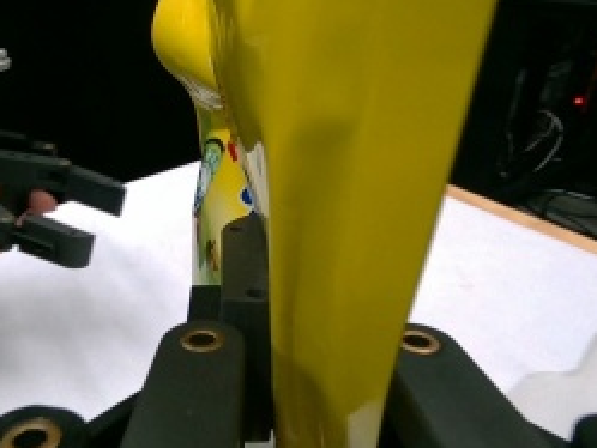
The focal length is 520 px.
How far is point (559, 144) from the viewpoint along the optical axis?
1.874 meters

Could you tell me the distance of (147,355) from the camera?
36.5cm

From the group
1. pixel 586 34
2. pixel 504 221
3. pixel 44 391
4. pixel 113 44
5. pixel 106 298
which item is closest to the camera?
pixel 44 391

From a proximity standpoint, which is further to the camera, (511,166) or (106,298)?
(511,166)

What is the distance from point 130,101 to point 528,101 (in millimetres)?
1273

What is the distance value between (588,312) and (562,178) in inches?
66.09

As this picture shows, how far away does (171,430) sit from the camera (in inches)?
2.10

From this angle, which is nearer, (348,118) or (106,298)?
(348,118)

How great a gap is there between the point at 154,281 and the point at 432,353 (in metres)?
0.393

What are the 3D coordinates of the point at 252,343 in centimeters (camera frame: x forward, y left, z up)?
(8.0, 0.7, -1.8)

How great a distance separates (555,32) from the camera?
5.569 ft

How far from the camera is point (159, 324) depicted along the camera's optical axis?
395mm

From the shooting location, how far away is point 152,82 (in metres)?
1.246

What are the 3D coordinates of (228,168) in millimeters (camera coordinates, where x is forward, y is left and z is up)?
(136, 19, 14)

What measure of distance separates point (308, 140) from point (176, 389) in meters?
0.034

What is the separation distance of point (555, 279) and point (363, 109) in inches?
17.99

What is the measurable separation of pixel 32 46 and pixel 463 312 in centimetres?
102.7

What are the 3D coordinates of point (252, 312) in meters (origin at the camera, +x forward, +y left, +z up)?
(0.081, 0.007, -0.014)

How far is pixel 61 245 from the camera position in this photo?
0.273 metres

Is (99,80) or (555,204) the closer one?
(99,80)

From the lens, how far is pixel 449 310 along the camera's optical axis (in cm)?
41.6

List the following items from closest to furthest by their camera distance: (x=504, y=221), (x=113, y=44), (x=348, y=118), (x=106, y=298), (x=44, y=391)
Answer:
(x=348, y=118), (x=44, y=391), (x=106, y=298), (x=504, y=221), (x=113, y=44)

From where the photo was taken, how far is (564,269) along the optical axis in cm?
46.6
